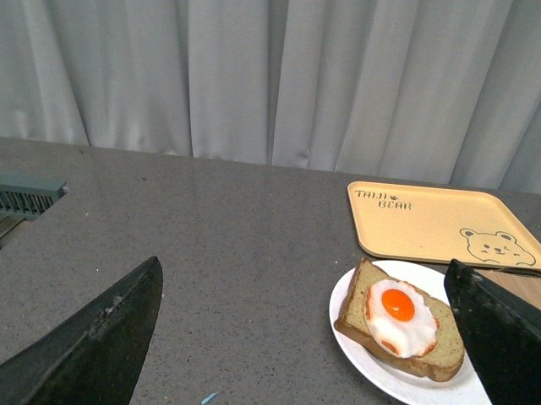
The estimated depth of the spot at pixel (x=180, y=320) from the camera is 0.40 meters.
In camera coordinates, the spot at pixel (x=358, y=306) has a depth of 0.35 meters.
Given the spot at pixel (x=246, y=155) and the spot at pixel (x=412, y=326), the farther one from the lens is the spot at pixel (x=246, y=155).
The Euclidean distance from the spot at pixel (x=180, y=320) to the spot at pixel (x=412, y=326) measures 0.26 meters.
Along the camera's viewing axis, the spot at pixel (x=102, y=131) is 0.79 meters out.
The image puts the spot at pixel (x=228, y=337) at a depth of 0.39 meters.
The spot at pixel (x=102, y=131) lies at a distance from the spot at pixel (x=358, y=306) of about 0.71 meters.
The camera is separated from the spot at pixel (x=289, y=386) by 0.34 meters.
